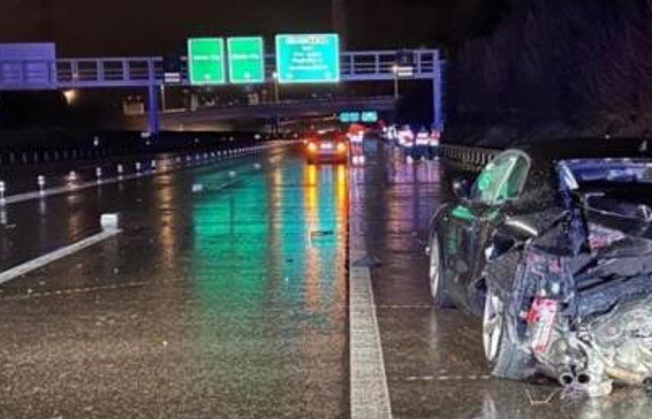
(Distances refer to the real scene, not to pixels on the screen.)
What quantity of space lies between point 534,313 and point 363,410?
1213mm

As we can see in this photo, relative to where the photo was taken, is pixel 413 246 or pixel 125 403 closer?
pixel 125 403

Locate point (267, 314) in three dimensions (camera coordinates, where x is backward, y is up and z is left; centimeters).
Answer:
(-987, -99, 54)

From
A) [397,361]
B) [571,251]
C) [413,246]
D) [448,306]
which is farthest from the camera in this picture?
[413,246]

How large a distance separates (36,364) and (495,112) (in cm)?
6204

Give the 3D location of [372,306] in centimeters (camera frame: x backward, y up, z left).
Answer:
(-1016, -95, -46)

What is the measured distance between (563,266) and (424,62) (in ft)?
242

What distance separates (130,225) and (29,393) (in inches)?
499

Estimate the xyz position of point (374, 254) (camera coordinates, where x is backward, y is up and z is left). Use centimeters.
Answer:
(-1437, -62, -67)

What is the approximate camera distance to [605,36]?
4266 centimetres

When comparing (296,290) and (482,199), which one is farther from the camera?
(296,290)

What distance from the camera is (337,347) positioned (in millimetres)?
8353

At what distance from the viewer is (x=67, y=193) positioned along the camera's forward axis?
3001 centimetres

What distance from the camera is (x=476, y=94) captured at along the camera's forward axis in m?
75.1

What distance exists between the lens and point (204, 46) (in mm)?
65079

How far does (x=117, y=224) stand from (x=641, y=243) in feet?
47.4

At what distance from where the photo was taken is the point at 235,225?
19249 millimetres

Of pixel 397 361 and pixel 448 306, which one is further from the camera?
pixel 448 306

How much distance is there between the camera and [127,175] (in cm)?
4134

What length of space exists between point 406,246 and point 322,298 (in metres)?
4.66

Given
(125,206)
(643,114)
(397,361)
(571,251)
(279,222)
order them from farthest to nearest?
(643,114) → (125,206) → (279,222) → (397,361) → (571,251)

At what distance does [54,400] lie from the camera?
269 inches

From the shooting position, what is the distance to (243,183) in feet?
114
